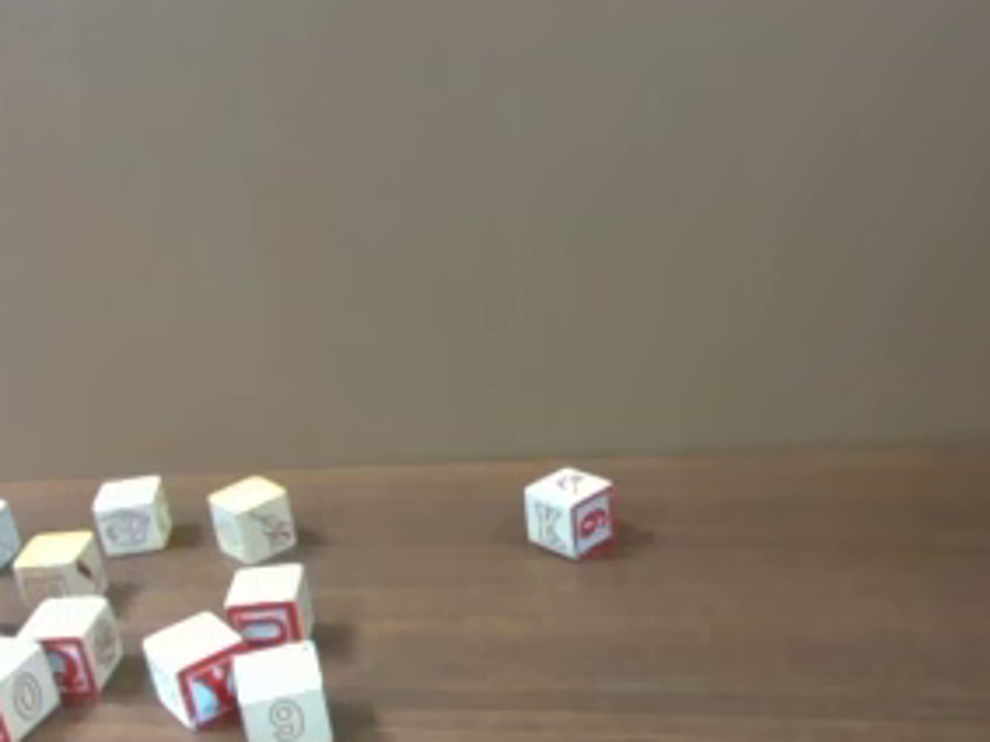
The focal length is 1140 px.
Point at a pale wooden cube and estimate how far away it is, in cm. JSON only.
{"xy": [71, 624], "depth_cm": 46.5}
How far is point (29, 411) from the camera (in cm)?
67.7
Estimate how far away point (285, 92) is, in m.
0.574
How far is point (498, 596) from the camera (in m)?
0.508
